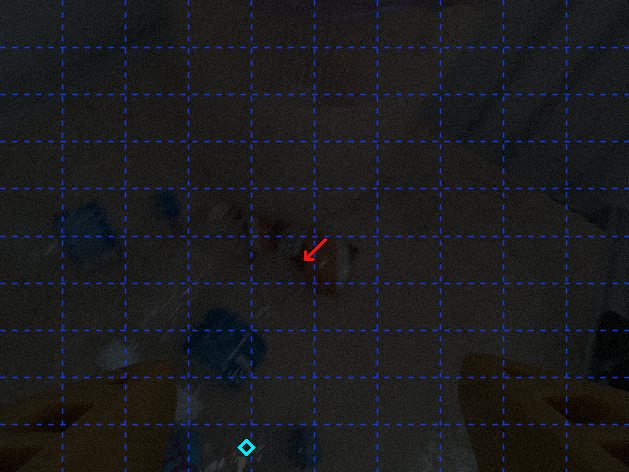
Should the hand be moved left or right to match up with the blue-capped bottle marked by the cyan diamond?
left

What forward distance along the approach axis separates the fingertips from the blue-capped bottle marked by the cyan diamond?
13.7 cm

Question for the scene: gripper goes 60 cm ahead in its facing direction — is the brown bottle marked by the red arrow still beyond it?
no

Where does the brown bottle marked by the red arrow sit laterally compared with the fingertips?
left 0.8 cm

